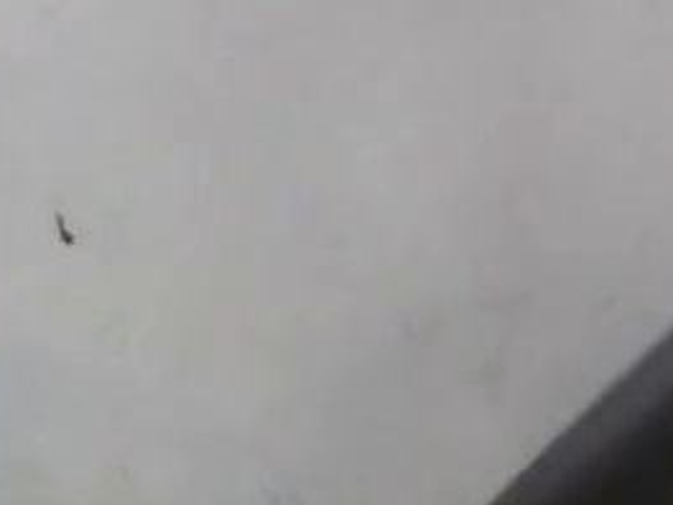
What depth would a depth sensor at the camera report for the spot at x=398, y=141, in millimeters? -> 118 mm
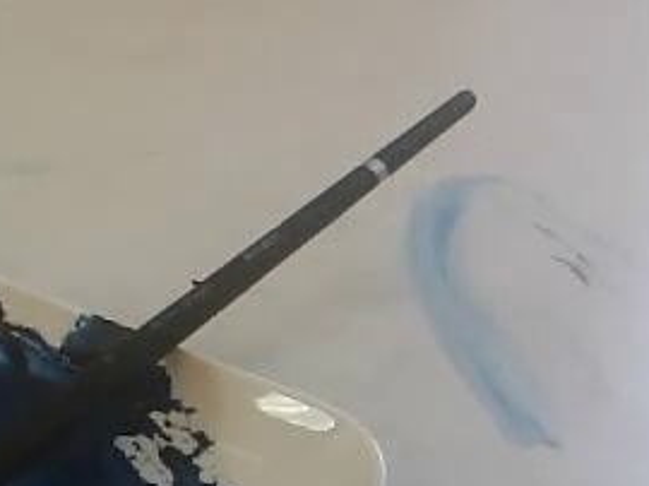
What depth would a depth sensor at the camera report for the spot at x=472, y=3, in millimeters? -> 652 mm
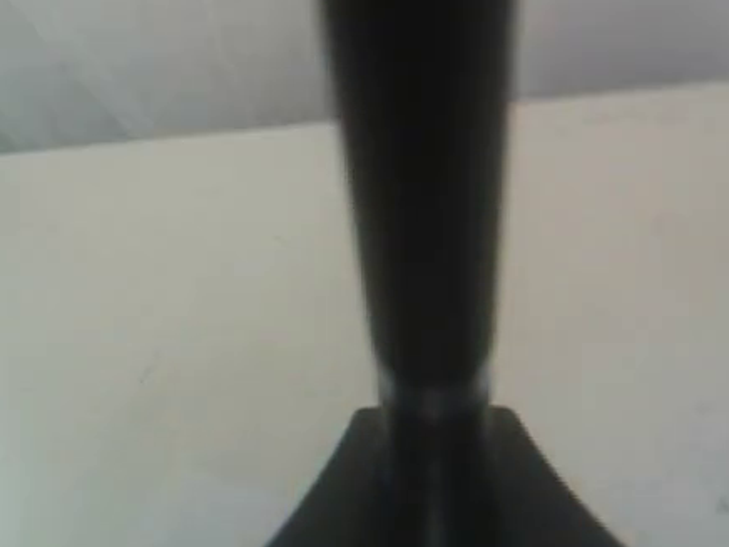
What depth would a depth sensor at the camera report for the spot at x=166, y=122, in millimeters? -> 979 mm
